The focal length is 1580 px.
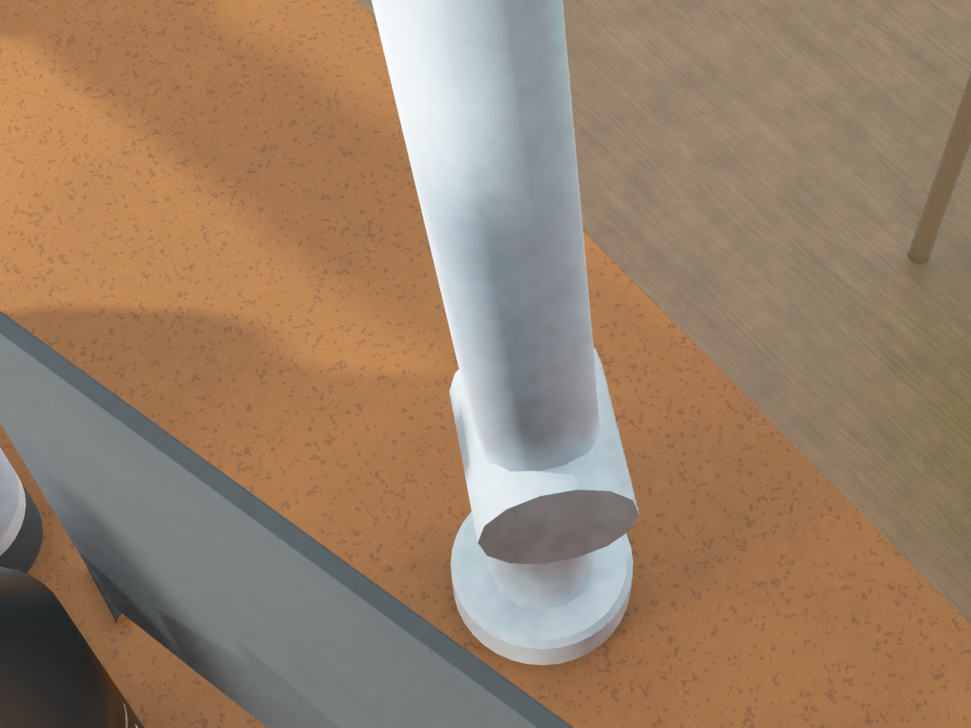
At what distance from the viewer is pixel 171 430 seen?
3.465ft

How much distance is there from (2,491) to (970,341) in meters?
1.342

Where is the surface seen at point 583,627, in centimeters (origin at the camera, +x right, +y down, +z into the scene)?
(5.8, 15.6, 93.9)

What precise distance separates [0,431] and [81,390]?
1.778ft

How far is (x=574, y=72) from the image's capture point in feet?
7.185

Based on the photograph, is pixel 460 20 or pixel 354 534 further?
pixel 354 534

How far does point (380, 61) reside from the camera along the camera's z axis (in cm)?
121.9

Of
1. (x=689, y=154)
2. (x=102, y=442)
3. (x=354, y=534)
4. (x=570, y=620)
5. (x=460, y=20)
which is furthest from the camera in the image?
(x=689, y=154)

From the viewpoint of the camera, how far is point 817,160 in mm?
2099

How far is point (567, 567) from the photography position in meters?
0.900

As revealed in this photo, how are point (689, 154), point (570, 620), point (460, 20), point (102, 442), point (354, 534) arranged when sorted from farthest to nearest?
point (689, 154), point (354, 534), point (570, 620), point (102, 442), point (460, 20)

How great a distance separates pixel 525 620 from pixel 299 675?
30.1 centimetres

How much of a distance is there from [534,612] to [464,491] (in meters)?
0.114

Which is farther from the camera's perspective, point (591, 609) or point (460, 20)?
point (591, 609)

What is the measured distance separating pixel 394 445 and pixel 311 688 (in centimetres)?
39.2

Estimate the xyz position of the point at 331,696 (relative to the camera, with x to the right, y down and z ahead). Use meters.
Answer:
(-0.063, 0.136, 0.648)

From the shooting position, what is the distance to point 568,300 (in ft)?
2.209

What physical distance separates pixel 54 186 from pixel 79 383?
0.652 m

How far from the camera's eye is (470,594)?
3.122ft

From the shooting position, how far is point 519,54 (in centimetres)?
53.1

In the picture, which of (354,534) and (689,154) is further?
(689,154)

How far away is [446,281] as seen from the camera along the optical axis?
66.6cm

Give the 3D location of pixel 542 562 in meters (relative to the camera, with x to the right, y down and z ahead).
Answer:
(0.031, 0.107, 0.851)
